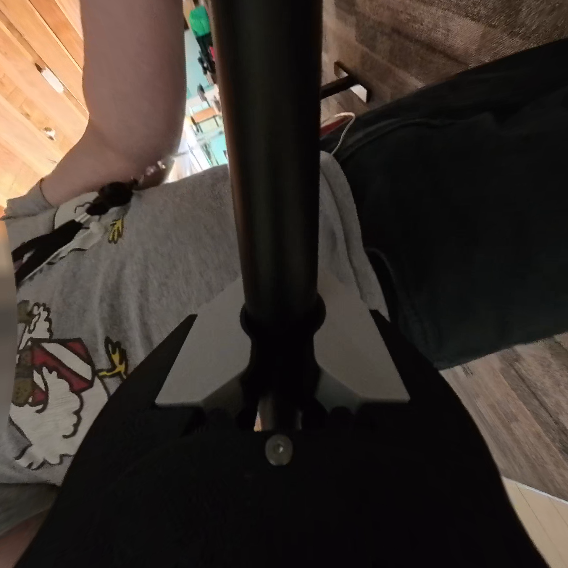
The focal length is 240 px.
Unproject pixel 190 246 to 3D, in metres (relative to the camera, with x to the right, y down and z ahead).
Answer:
(-0.082, -0.033, 0.208)

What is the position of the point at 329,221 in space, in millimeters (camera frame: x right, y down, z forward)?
(40, -55, 212)

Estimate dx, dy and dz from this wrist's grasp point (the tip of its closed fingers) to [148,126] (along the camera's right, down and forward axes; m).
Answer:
(-0.134, -0.145, 0.086)

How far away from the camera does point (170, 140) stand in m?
0.25

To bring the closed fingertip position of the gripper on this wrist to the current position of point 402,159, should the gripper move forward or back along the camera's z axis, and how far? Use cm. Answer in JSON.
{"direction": "forward", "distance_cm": 6.6}

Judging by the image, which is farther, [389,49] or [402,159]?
[389,49]

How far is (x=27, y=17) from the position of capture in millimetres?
2994

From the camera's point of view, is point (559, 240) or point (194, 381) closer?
point (194, 381)

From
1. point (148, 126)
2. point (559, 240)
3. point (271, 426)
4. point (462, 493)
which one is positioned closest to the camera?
point (462, 493)

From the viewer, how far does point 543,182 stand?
17.8cm

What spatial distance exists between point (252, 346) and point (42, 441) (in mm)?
254

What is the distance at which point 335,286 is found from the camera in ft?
0.36

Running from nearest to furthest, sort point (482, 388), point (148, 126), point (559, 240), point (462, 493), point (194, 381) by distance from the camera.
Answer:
point (462, 493) → point (194, 381) → point (559, 240) → point (148, 126) → point (482, 388)

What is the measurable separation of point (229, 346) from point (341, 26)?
2.43m

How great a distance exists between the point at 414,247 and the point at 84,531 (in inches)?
9.16

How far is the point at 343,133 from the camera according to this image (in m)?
0.27

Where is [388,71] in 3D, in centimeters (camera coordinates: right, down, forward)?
(59.8, -121.2, 135.9)

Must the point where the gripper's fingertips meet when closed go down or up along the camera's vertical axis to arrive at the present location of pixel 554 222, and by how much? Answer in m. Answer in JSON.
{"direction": "up", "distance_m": 0.032}

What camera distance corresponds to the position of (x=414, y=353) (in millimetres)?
76

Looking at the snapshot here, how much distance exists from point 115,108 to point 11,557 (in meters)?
0.39

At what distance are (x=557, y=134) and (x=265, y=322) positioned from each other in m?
0.26

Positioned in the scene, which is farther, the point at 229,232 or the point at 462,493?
the point at 229,232

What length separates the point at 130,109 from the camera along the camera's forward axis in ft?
0.75

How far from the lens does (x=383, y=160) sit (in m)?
0.23

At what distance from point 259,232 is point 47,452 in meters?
0.28

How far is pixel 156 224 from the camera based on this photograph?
0.22m

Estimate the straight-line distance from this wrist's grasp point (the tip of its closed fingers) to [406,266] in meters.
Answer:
0.12
